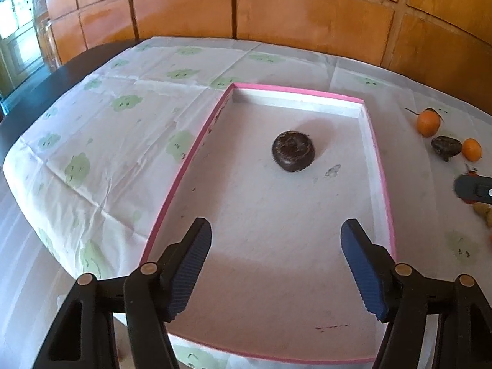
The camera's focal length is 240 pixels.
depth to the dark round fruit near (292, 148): 23.4cm
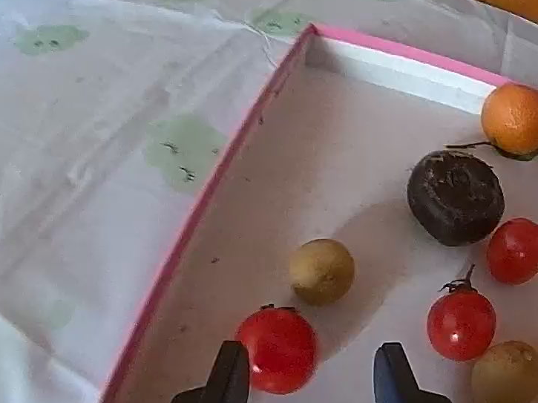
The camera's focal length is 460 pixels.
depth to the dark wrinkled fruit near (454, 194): 18.7cm
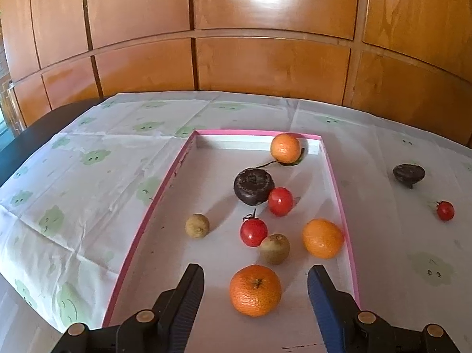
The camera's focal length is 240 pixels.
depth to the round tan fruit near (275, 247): 20.1cm
